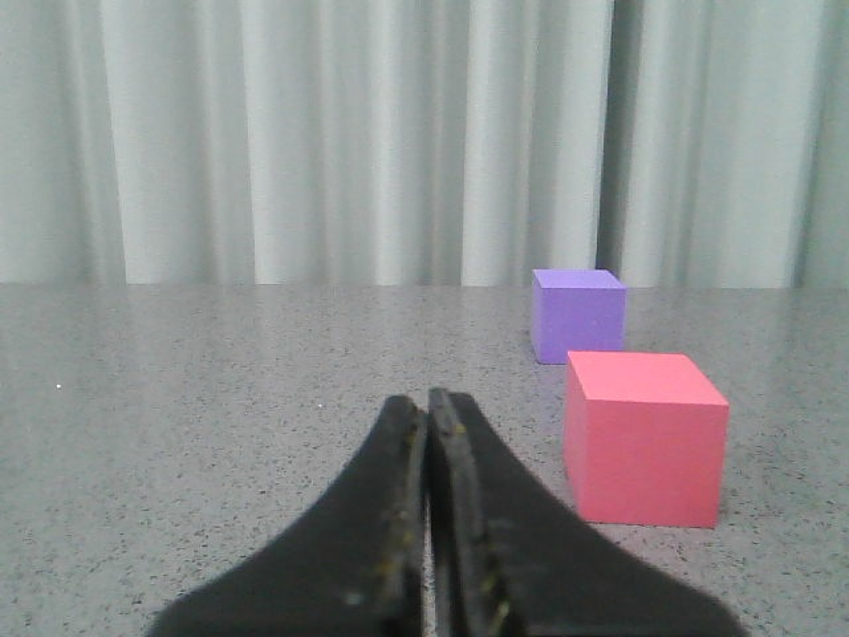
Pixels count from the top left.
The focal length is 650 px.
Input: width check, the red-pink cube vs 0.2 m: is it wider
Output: no
